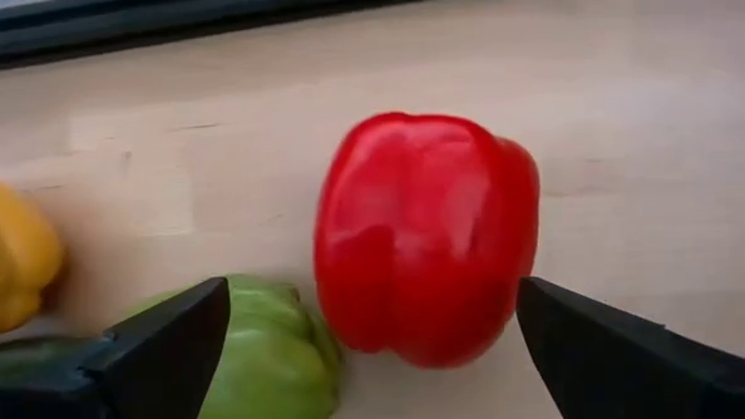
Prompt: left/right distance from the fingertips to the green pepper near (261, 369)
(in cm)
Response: left 3.8

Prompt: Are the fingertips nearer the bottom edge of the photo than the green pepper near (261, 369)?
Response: no

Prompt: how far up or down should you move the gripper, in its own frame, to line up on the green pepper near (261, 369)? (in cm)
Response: down 3.9

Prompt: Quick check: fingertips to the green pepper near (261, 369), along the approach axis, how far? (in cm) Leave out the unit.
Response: 1.6

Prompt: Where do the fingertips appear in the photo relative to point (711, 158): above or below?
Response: below

